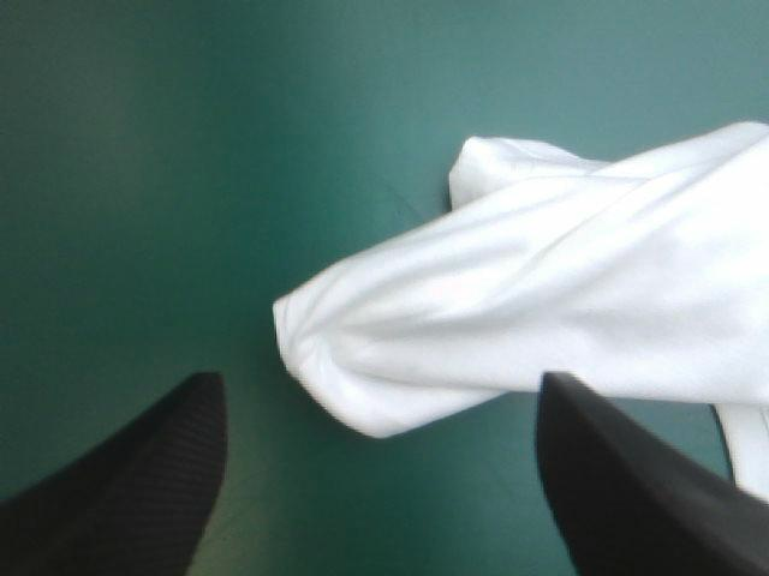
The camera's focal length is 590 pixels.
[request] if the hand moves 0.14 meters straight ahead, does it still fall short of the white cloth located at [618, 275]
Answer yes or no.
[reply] no
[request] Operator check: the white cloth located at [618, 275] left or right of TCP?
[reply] right
